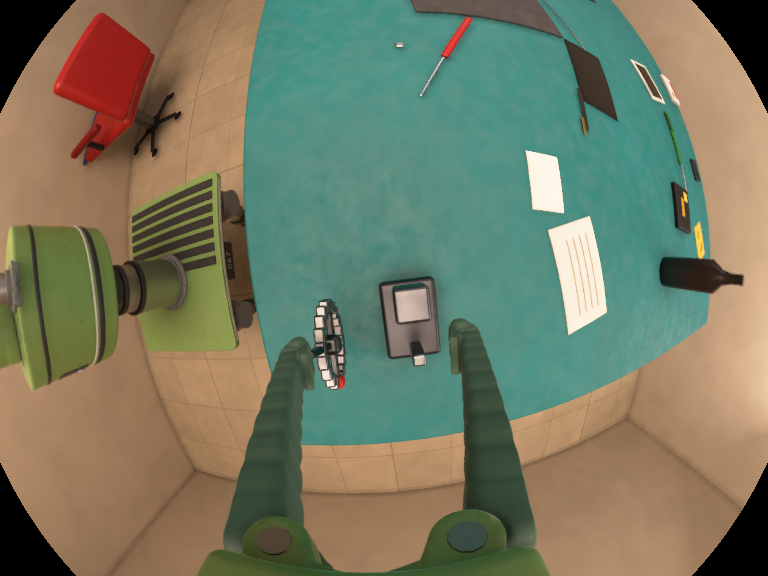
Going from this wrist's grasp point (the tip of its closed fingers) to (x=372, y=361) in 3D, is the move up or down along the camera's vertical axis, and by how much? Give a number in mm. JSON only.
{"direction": "down", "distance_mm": 73}

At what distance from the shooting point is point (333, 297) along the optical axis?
0.424 meters

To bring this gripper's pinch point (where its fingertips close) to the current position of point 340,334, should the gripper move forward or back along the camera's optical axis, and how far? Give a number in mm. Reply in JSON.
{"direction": "forward", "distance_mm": 135}

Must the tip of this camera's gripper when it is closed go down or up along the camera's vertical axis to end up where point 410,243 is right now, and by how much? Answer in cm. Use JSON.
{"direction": "up", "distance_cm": 13.0}

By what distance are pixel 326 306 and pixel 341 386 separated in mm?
104

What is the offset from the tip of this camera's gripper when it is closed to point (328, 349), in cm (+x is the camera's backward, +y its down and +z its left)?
(-5.5, 1.4, 6.0)

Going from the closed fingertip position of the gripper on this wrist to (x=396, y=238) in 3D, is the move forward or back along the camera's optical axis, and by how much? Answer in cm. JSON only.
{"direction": "forward", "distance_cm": 18.5}

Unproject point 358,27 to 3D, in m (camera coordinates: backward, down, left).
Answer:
(-0.357, -0.592, 0.058)

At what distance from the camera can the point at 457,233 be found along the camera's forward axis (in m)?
0.409

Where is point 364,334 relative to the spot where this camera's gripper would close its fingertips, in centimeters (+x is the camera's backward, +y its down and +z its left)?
(-20.4, 2.3, 3.0)

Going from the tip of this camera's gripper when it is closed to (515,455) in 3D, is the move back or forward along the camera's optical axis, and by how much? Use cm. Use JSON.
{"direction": "back", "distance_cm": 16.6}

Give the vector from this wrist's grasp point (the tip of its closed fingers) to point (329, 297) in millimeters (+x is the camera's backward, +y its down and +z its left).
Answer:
(-198, -41, 89)

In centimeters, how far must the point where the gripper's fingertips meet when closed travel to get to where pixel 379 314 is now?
20.0

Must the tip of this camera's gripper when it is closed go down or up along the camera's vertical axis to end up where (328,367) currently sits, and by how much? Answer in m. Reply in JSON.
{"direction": "down", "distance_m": 0.030}

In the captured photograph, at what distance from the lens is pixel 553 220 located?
40.2cm

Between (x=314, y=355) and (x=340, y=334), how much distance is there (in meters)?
0.131

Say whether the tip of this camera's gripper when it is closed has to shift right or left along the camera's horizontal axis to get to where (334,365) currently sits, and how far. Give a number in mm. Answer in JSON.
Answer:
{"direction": "left", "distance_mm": 60}

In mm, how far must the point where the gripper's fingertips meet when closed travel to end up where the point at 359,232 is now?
240

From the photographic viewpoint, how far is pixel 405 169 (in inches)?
15.70
